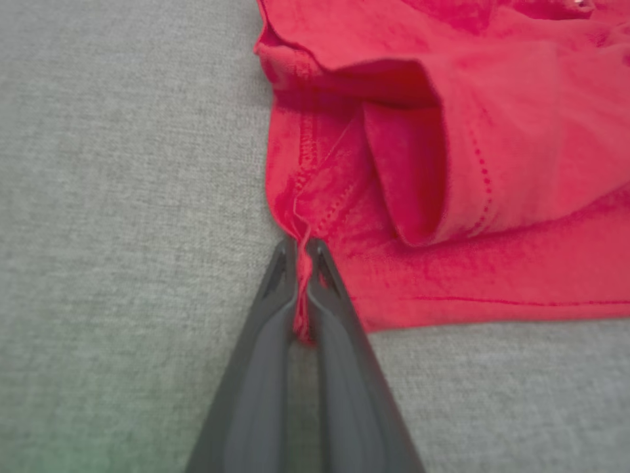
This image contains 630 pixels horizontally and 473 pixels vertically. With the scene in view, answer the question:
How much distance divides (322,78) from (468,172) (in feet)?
0.197

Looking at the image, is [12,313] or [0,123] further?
[0,123]

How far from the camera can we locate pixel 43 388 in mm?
71

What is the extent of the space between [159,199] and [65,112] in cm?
5.2

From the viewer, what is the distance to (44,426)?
68mm

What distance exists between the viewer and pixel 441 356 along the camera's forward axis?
8.8 centimetres

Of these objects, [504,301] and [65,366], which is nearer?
[65,366]

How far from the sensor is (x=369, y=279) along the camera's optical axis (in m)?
0.094

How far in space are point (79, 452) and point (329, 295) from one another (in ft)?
0.212

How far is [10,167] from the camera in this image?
9.4 centimetres

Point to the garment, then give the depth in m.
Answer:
(480, 165), 0.085 m

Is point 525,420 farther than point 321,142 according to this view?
No

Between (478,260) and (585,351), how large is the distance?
0.040 meters

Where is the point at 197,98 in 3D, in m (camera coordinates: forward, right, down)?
(0.119, -0.045, -0.052)

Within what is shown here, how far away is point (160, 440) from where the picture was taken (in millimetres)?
71

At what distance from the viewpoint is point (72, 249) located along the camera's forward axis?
0.086 metres

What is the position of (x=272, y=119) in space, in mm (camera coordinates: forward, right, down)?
(119, -16, -44)

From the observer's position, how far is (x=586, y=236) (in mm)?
111
